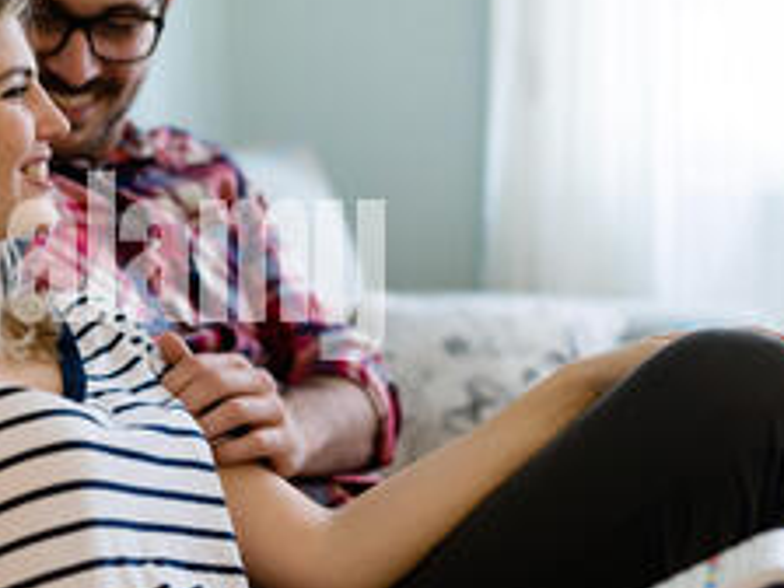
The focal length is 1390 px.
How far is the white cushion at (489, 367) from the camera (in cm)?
209.0
